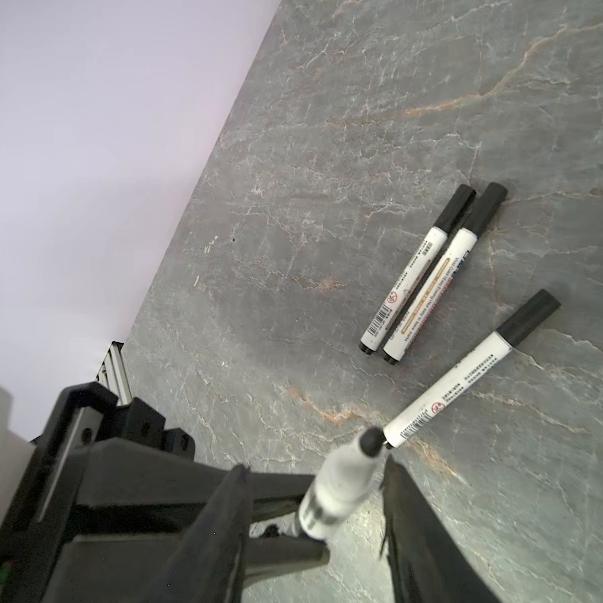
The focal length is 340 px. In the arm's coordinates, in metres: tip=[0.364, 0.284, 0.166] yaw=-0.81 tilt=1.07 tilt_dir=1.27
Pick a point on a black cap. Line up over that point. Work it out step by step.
Black cap: pixel (543, 304)
Going straight down, the gripper lands at: (487, 462)
Error right in the image ≈ 0.050 m
Error up in the image ≈ 0.075 m
Image right, in the arm's axes = (cos(yaw), sin(yaw)) = (cos(-0.81), sin(-0.81)) = (0.689, -0.724)
Image up, in the arm's axes = (-sin(yaw), cos(yaw)) = (0.724, 0.689)
Move = error right × image right + error up × image up = 0.050 × (0.689, -0.724) + 0.075 × (0.724, 0.689) = (0.089, 0.015) m
New position = tip + move = (0.364, 0.284) + (0.089, 0.015) = (0.453, 0.299) m
Distance to move = √(0.089² + 0.015²) = 0.090 m
Lined up to begin with (within 0.02 m)? 0.090 ≥ 0.02, so no
